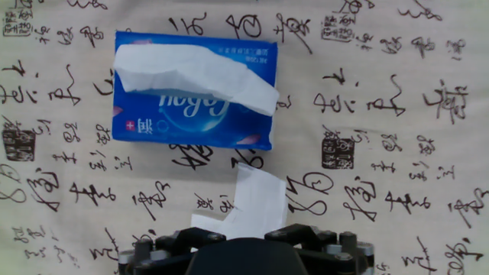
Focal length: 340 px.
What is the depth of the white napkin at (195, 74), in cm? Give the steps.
True size ≈ 12.8 cm
Opposite edges: (115, 61), (273, 87)
Size in pixels = √((273 − 115)² + (87 − 61)²) = 160 px
Distance from the camera = focal length × true size ÷ size in pixels = 340 × 12.8 ÷ 160 = 27.2 cm
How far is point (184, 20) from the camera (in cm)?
32.9
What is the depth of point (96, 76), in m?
0.34
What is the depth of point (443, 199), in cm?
33.1
